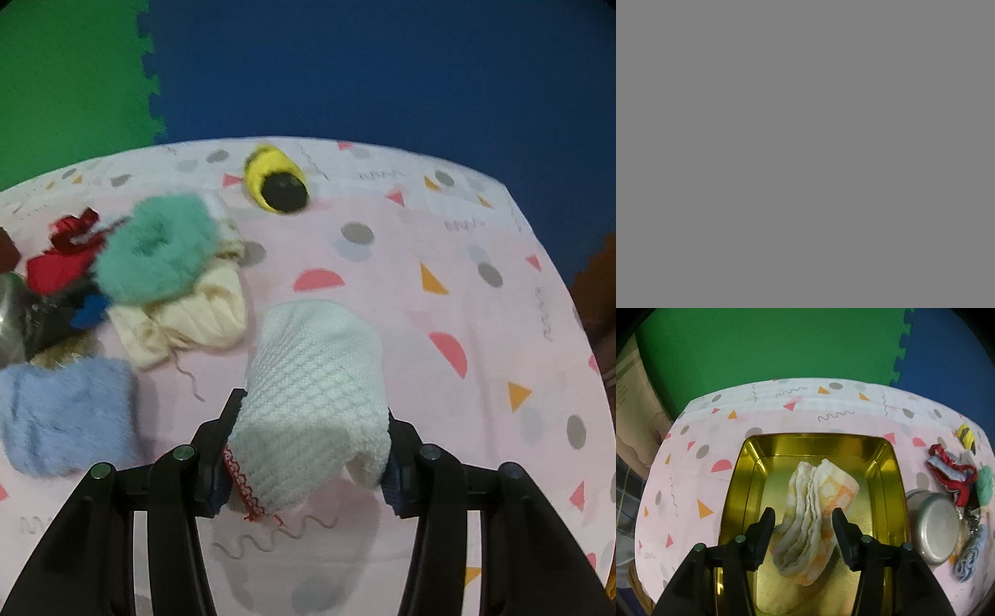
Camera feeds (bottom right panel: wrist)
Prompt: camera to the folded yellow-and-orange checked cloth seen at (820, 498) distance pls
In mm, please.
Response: 128 mm.

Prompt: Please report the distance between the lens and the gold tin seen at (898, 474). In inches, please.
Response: 5.1 in.

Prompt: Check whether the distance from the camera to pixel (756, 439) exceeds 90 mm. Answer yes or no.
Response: Yes.

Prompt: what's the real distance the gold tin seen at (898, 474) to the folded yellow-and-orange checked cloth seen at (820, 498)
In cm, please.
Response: 8.6 cm.

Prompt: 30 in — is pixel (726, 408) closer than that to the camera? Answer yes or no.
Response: Yes.

